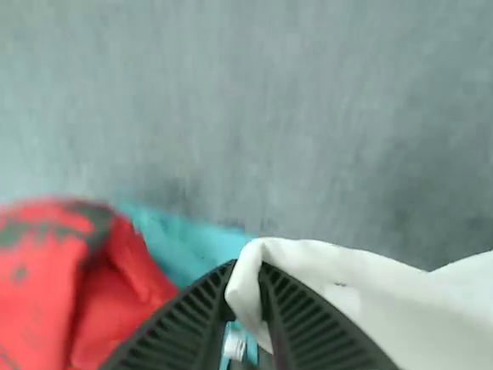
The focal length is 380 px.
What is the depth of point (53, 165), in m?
0.350
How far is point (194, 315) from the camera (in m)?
0.101
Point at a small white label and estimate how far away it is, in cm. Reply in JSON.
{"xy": [235, 342], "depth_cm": 26.0}
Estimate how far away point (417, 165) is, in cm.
29.2
